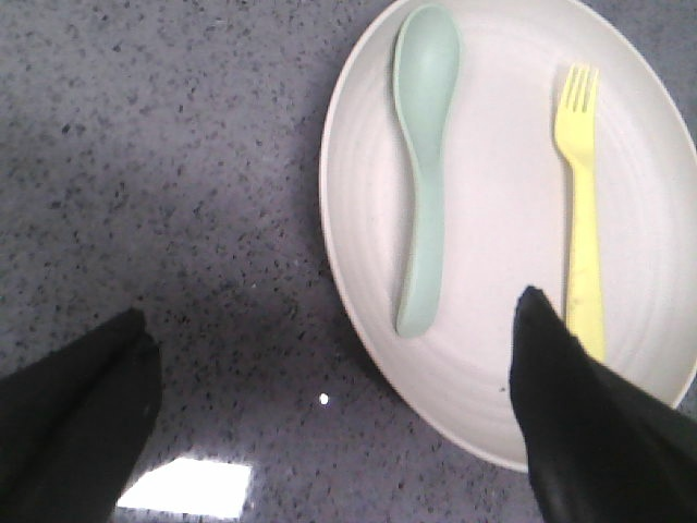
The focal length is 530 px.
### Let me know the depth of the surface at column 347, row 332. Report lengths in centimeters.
Its depth is about 23.0 centimeters.

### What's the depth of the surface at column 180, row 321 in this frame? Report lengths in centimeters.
It's roughly 20.4 centimeters from the lens.

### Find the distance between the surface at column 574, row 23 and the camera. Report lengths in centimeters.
28.6 centimeters, roughly.

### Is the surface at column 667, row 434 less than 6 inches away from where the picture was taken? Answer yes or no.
yes

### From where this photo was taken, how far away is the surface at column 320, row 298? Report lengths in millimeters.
About 228 millimeters from the camera.

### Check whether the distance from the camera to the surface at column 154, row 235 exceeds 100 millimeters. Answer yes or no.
yes

